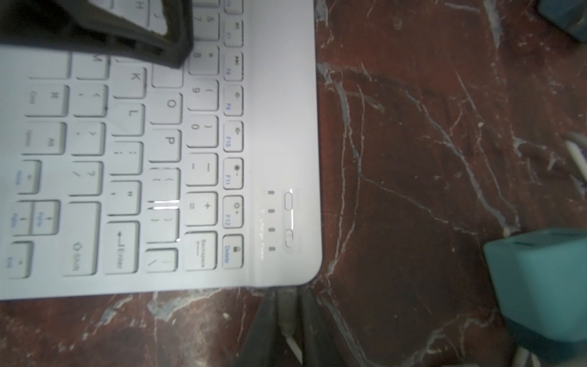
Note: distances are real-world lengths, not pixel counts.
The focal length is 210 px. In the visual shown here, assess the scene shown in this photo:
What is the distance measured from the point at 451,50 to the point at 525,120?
5.6 cm

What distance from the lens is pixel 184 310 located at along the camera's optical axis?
0.312ft

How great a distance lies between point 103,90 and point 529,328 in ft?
0.706

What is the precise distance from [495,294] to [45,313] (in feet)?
0.707

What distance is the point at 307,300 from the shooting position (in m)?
0.082

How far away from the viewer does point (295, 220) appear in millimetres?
96

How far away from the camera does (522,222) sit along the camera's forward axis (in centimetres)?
11.2

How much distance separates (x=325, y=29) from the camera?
113 millimetres

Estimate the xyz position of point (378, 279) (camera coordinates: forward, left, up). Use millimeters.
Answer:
(103, -45, -46)

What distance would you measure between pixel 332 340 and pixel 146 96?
0.121m

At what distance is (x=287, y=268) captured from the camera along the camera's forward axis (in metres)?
0.093

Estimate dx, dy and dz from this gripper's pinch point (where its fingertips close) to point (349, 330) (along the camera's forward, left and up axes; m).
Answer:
(0.005, -0.029, -0.017)

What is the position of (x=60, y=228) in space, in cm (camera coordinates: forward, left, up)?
(9.0, 9.9, -2.0)

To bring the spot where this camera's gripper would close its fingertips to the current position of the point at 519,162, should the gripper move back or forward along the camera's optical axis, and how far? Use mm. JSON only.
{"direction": "forward", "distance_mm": 19}

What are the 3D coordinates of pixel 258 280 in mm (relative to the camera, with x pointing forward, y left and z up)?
(92, 13, -42)

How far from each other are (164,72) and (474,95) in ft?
0.544

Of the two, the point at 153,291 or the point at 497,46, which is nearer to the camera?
the point at 153,291

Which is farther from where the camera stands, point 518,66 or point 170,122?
point 518,66

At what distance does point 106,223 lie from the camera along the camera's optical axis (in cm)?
9.1

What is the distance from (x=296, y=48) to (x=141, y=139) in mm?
86

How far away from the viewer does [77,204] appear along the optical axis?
9.1 cm

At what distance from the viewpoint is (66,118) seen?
3.70 inches

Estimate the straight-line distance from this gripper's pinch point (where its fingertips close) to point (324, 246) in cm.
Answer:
2.8

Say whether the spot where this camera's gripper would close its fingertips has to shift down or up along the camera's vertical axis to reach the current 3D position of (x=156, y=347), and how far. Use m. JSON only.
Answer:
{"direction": "down", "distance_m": 0.020}
